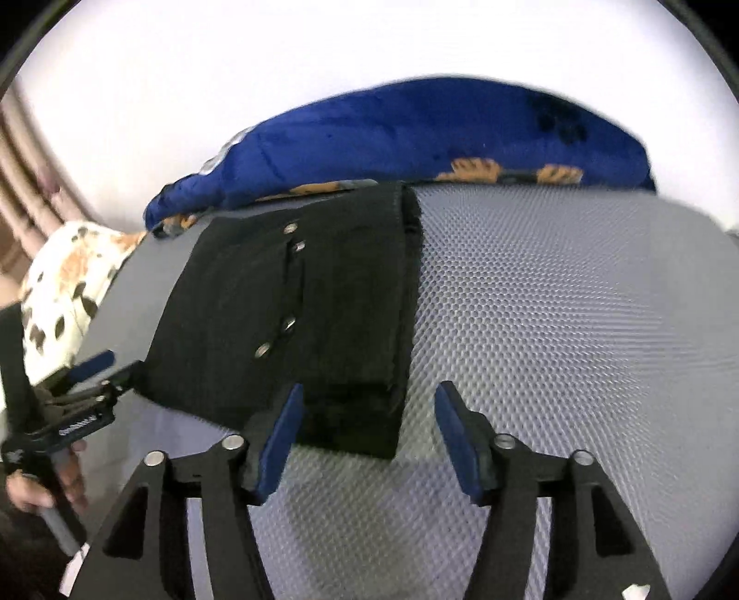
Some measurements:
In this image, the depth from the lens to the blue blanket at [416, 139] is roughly two hundred forty millimetres.
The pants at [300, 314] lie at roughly one hundred ninety-four millimetres from the camera.
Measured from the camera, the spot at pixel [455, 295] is two hundred ten millimetres away.
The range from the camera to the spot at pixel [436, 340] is one hundred ninety-three millimetres.
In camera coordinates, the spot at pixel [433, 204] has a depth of two hundred seventy-two millimetres.
